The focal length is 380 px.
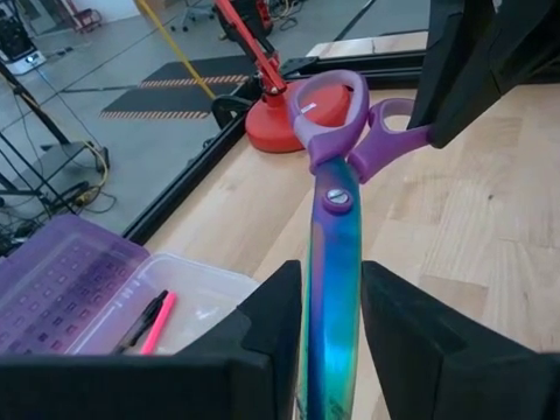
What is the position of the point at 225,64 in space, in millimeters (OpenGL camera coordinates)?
(-497, 1343, -3524)

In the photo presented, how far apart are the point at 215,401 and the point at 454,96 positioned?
0.512 feet

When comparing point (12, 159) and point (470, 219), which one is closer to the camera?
point (470, 219)

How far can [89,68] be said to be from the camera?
4878mm

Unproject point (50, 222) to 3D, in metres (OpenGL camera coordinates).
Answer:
(-0.239, -0.013, -0.404)

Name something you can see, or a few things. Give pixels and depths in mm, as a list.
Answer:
- shut blades [331,314]: 89 mm

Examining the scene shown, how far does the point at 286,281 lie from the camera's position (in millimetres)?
90

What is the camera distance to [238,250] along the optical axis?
37.5 cm

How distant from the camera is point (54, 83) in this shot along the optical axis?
15.007ft

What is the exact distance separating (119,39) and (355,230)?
6.181 meters

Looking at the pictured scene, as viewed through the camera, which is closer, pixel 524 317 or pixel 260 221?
pixel 524 317

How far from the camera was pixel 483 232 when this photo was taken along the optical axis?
0.960ft

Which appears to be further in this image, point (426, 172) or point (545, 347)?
point (426, 172)

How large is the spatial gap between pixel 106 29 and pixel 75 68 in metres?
1.283

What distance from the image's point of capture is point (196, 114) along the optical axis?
291.9 cm

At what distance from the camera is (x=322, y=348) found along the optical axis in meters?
0.084

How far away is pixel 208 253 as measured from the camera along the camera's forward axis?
0.387 meters

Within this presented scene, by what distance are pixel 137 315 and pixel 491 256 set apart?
29.8 centimetres
